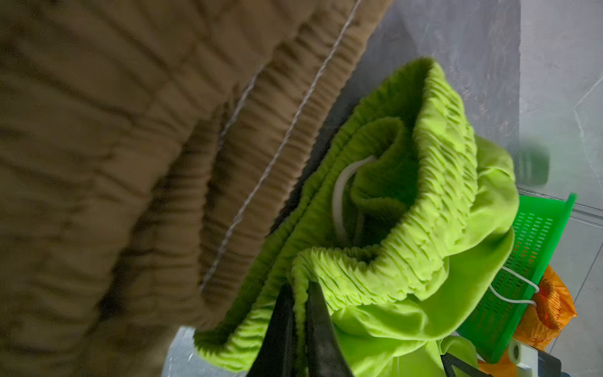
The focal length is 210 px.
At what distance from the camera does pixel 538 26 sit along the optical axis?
25.8cm

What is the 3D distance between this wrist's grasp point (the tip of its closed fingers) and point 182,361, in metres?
0.071

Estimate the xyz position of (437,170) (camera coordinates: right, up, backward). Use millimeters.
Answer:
(54, 4, -83)

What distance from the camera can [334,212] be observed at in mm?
109

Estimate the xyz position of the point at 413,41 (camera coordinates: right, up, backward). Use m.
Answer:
(0.075, 0.087, -0.142)

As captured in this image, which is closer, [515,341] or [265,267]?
[265,267]

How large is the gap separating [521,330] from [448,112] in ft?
1.695

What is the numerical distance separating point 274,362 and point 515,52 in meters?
0.398

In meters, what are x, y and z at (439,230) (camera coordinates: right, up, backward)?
(0.054, -0.018, -0.082)

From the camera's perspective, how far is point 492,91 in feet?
0.837

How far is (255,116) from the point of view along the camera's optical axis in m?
0.072

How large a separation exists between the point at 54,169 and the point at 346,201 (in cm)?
10.2

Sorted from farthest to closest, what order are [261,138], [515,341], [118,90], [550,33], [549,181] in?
[549,181] → [515,341] → [550,33] → [261,138] → [118,90]

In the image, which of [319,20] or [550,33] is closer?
[319,20]

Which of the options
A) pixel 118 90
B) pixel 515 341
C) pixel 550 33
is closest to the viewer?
pixel 118 90

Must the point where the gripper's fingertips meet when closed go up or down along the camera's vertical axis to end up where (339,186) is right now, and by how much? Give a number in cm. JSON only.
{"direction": "up", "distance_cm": 4.8}

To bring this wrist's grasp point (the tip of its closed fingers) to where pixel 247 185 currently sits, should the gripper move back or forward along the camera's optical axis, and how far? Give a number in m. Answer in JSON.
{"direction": "back", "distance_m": 0.023}

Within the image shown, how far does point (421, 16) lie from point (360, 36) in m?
0.094

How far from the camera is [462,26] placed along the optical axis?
17.4 centimetres

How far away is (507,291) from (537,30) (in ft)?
1.348

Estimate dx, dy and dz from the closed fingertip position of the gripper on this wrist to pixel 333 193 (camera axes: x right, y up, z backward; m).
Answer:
(0.018, 0.044, -0.018)

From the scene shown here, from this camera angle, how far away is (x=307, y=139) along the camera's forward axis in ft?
0.260

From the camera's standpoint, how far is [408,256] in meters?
0.080

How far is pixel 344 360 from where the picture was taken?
61mm

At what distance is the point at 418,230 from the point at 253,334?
2.93 inches

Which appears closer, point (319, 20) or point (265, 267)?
point (319, 20)

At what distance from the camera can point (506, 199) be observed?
4.01 inches
